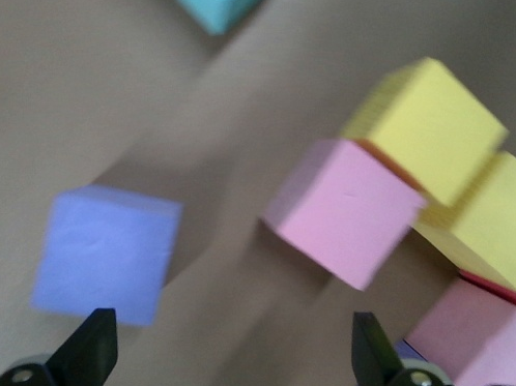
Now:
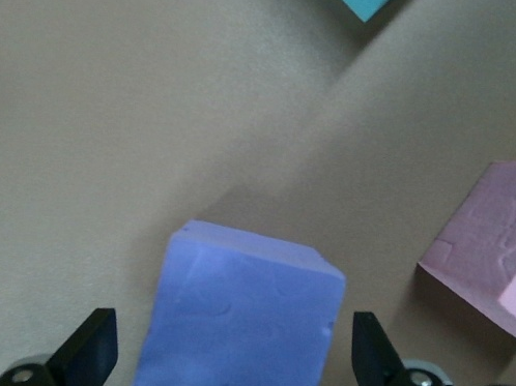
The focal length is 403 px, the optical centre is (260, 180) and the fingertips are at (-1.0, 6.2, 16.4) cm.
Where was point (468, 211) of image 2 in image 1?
[292, 176]
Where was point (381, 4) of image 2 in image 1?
[224, 24]
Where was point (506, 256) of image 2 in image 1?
[294, 204]
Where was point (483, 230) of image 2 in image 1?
[294, 188]
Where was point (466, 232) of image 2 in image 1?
[287, 190]
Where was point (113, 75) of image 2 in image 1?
[23, 73]
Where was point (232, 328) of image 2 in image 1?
[100, 253]
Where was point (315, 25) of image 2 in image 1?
[177, 37]
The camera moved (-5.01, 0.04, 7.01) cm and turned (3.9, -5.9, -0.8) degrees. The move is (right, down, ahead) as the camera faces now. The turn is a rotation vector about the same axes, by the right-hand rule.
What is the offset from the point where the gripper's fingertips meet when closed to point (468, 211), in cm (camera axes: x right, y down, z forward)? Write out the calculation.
In image 1: (292, 176)
Lens distortion: small
Corrected for the turn = (292, 176) rotated by (-3.9, 5.9, 0.8) degrees = (334, 204)
Parallax in x = 334 - 468 = -134 px
Pixels from centre = 334 - 260 = 74 px
Depth = (focal length · move right - pixels from centre · move ahead) / parallax = (403 · (-5.01) - 74 · 7.01) / (-134) = (-2019.03 - 518.74) / (-134) = -2537.77 / (-134) = 18.9 cm
Right of the camera = (x - centre x) · depth / focal length = (468 - 260) · 18.9 / 403 = 9.8 cm
Down from the camera = (y - centre y) · depth / focal length = (211 - 180) · 18.9 / 403 = 1.5 cm
From the fingertips = (right, down, depth) - fingertips = (9.8, 1.5, 18.9) - (-1.0, 6.2, 16.4) = (10.8, -4.7, 2.5) cm
Between the fingers? no
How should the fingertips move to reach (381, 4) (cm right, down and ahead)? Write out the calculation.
In image 1: (224, 24)
Lens distortion: small
Corrected for the turn = (224, 24) rotated by (-3.9, 5.9, 0.8) degrees = (268, 55)
Parallax in x = 268 - 381 = -113 px
Pixels from centre = 268 - 260 = 8 px
Depth = (focal length · move right - pixels from centre · move ahead) / parallax = (403 · (-5.01) - 8 · 7.01) / (-113) = (-2019.03 - 56.08) / (-113) = -2075.11 / (-113) = 18.4 cm
Right of the camera = (x - centre x) · depth / focal length = (381 - 260) · 18.4 / 403 = 5.5 cm
Down from the camera = (y - centre y) · depth / focal length = (4 - 180) · 18.4 / 403 = -8.0 cm
From the fingertips = (right, down, depth) - fingertips = (5.5, -8.0, 18.4) - (-1.0, 6.2, 16.4) = (6.5, -14.2, 2.0) cm
Between the fingers? no
